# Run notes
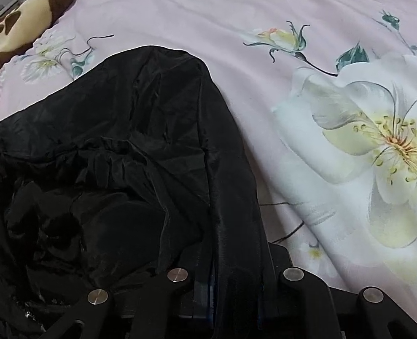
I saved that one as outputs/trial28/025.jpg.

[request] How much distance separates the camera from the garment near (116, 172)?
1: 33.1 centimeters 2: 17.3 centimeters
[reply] 2
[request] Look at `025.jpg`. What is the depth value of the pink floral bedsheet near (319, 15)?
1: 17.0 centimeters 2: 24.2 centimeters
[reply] 2
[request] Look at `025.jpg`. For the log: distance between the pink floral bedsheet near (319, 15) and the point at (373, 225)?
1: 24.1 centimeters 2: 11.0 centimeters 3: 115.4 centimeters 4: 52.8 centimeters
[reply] 1
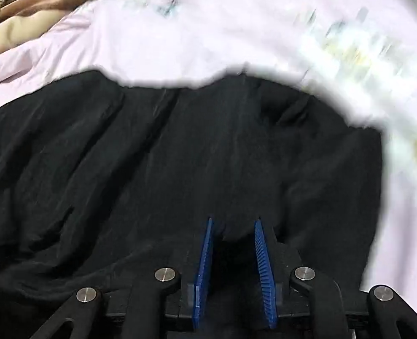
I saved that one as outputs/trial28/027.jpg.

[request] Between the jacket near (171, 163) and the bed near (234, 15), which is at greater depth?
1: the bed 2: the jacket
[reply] 1
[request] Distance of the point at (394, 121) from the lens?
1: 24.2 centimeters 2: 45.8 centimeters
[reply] 1
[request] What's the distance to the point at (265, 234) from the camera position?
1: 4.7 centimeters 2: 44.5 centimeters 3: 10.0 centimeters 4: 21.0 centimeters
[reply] 3
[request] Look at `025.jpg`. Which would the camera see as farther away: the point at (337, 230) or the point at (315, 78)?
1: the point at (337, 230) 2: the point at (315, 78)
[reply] 2
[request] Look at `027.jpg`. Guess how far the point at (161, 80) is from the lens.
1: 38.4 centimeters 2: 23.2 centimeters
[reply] 1
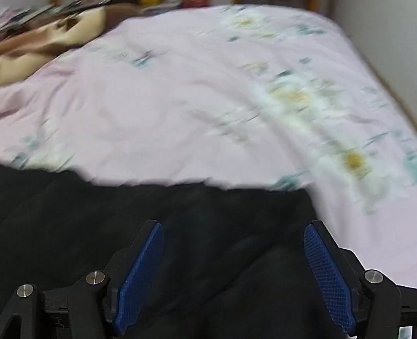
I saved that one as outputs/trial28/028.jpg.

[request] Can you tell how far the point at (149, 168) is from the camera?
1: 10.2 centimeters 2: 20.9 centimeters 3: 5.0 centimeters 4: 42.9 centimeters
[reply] 4
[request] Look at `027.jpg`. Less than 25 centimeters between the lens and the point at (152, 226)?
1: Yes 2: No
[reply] 1
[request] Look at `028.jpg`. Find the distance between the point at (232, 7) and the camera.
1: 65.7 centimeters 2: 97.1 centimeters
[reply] 2
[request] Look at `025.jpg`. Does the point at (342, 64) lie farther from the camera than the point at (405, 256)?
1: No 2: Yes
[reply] 2
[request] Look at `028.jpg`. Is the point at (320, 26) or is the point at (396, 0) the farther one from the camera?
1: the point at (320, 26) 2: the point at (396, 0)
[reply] 2
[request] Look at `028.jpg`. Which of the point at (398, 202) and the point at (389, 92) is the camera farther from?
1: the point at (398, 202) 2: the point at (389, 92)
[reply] 2
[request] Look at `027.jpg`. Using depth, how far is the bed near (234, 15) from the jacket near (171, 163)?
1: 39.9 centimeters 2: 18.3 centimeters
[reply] 1
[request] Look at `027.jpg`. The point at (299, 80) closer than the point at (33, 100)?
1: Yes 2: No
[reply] 2
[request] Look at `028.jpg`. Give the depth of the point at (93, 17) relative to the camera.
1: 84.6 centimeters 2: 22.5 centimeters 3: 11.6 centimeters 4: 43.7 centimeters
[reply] 1
